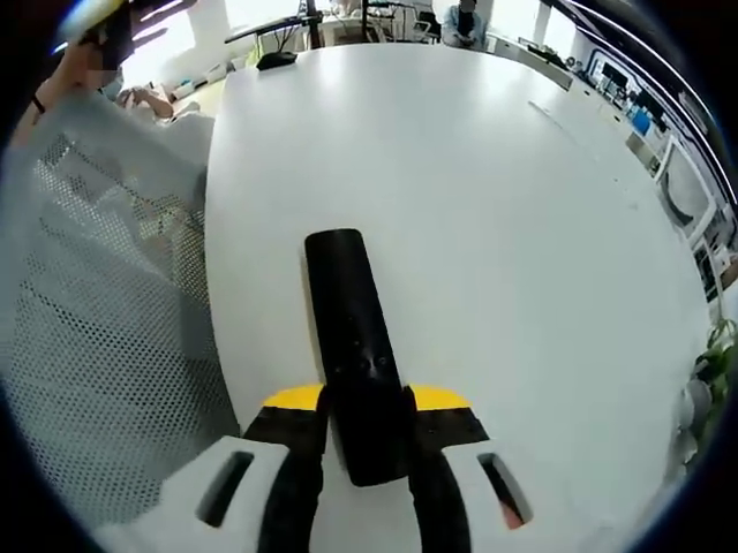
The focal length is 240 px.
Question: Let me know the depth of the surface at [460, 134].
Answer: around 0.232 m

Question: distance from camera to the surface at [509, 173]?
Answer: around 0.205 m

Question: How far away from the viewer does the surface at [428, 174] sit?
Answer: around 0.199 m

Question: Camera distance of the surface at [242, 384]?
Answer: around 0.129 m

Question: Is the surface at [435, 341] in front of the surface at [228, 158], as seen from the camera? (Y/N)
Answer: Y

